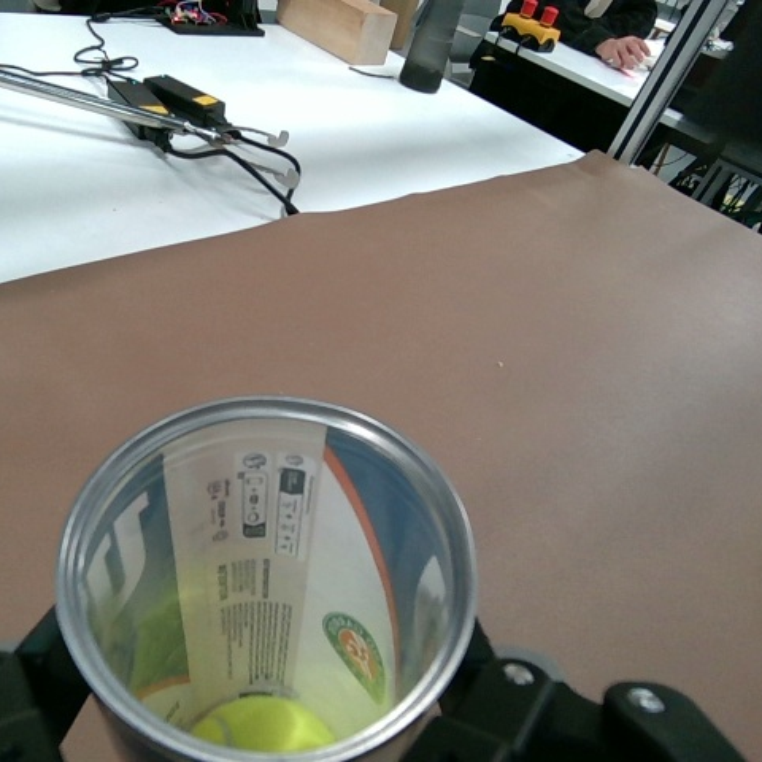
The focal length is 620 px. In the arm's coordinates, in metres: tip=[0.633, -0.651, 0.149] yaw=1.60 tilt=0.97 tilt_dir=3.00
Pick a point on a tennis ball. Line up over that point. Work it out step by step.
Tennis ball: at (251, 723)
Going straight down, the gripper lands at: (262, 639)
Offset right in the picture ≈ 0.001 m
Offset up in the picture ≈ -0.014 m
Picture right, in the arm's axes = (cos(yaw), sin(yaw)) = (cos(1.60), sin(1.60)) = (-0.029, 1.000)
Picture up, in the arm's axes = (-sin(yaw), cos(yaw)) = (-1.000, -0.029)
Move = offset right × picture right + offset up × picture up = 0.001 × (-0.029, 1.000) + (-0.014) × (-1.000, -0.029) = (0.014, 0.001) m
Goal = tip + move = (0.633, -0.651) + (0.014, 0.001) = (0.647, -0.650) m
Distance to move = √(0.014² + 0.001²) = 0.014 m
Lined up already (within 0.02 m)? 0.014 < 0.02, so yes
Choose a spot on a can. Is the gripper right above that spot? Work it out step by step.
Can: at (265, 546)
Going straight down, the gripper lands at: (262, 639)
Offset right in the picture ≈ -0.006 m
Offset up in the picture ≈ 0.011 m
Picture right, in the arm's axes = (cos(yaw), sin(yaw)) = (cos(1.60), sin(1.60)) = (-0.029, 1.000)
Picture up, in the arm's axes = (-sin(yaw), cos(yaw)) = (-1.000, -0.029)
Move = offset right × picture right + offset up × picture up = -0.006 × (-0.029, 1.000) + 0.011 × (-1.000, -0.029) = (-0.011, -0.006) m
Goal = tip + move = (0.633, -0.651) + (-0.011, -0.006) = (0.622, -0.657) m
Distance to move = √((-0.011)² + (-0.006)²) = 0.013 m
Lined up (within 0.02 m)? 0.013 < 0.02, so yes
